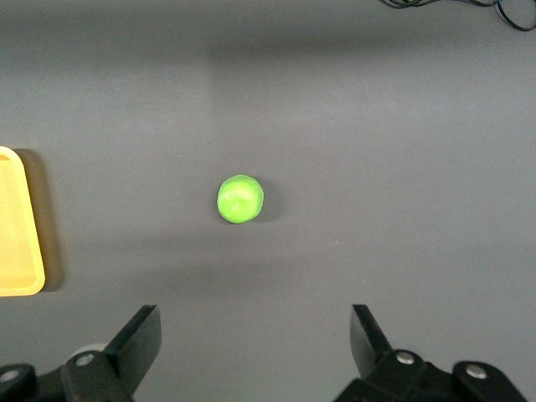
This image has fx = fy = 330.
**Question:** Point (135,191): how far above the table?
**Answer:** It's 0.0 centimeters up.

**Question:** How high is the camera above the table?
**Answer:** The camera is at 54.9 centimeters.

